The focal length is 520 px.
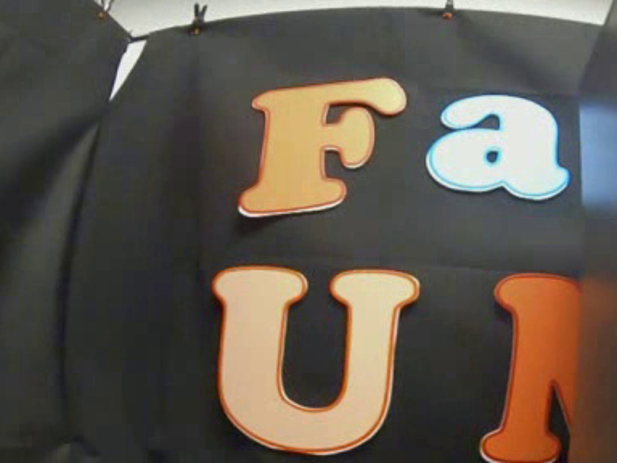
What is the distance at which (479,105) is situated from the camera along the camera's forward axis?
2.868 ft

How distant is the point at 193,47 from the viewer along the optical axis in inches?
42.57

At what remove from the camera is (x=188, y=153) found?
3.161ft

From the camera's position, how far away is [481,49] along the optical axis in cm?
93.8

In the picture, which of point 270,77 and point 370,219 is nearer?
point 370,219

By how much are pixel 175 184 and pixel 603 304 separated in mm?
750

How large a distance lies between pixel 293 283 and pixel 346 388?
0.658ft

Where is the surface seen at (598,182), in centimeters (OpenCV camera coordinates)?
(31.9, -8.1, 52.0)

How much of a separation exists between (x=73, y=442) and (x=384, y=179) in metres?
0.740

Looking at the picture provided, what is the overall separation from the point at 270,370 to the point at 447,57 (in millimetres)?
732

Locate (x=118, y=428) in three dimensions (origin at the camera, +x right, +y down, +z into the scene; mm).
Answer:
(-341, 349, 777)

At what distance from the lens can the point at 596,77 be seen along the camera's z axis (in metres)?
0.547

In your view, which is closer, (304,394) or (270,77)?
(304,394)

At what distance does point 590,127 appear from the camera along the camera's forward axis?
577mm

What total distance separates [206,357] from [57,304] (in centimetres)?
31.3

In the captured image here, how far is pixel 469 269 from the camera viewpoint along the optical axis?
73.3 centimetres

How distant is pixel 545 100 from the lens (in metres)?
0.852

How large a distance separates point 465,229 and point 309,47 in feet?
1.825

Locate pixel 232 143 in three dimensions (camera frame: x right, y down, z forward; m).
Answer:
(-0.145, -0.189, 0.949)

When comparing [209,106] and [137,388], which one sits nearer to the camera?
[137,388]

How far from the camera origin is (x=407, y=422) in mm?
659
